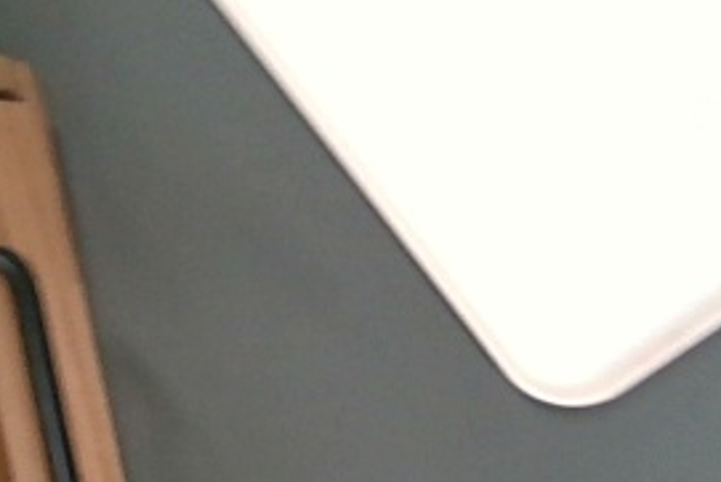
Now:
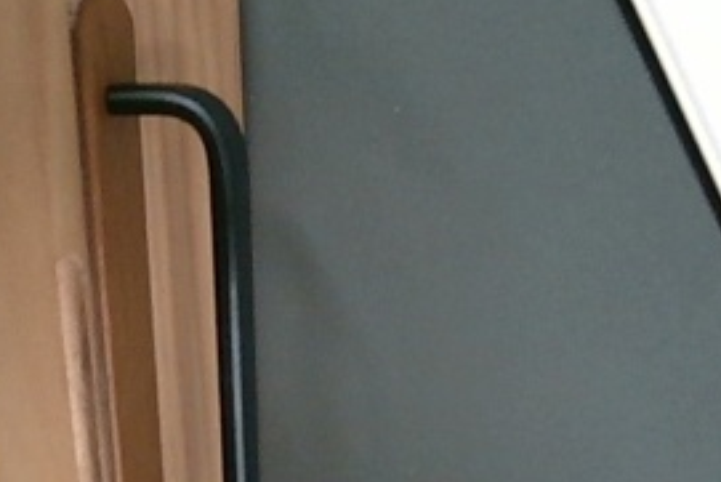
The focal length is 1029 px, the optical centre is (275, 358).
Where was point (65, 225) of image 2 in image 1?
out of view
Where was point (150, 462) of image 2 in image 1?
out of view
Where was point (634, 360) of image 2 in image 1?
[400, 405]
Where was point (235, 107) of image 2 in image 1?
[67, 266]
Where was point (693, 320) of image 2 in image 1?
[434, 366]
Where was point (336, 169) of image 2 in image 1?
[152, 300]
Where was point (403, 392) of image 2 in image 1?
[236, 464]
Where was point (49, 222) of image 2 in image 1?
out of view
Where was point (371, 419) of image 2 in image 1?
out of view
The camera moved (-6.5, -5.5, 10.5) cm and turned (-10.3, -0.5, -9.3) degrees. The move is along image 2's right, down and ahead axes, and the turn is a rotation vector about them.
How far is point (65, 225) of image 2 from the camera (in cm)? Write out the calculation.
Same point in image 1: out of view, so can't triangulate
Depth ≈ 23.8 cm
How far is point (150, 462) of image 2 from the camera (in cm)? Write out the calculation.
Same point in image 1: out of view, so can't triangulate
Depth ≈ 28.9 cm
